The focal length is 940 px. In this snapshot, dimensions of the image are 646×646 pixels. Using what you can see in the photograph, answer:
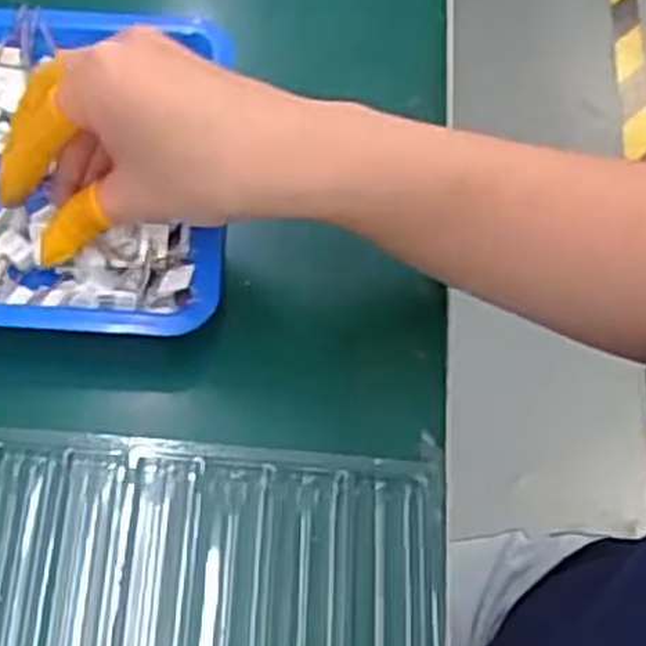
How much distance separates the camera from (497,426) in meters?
1.272

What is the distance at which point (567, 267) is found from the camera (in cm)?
38.5

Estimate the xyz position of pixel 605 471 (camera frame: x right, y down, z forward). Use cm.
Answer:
(35.9, 19.7, 127.3)

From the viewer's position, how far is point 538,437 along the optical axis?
1.273 m

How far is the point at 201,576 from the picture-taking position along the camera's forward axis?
349 millimetres

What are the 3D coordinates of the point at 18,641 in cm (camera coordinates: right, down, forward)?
(-11.3, 11.8, 32.6)

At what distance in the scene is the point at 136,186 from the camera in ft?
1.191

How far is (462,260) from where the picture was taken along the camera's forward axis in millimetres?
384

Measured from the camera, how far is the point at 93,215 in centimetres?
38.4

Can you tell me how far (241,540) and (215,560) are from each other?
0.043ft

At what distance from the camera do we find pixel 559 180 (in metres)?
0.382

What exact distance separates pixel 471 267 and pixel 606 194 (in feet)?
0.176

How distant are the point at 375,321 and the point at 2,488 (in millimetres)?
175

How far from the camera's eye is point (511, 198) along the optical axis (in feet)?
1.219

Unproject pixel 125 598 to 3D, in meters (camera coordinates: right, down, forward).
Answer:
(-0.075, 0.105, 0.341)

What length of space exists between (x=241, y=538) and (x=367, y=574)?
0.050 meters
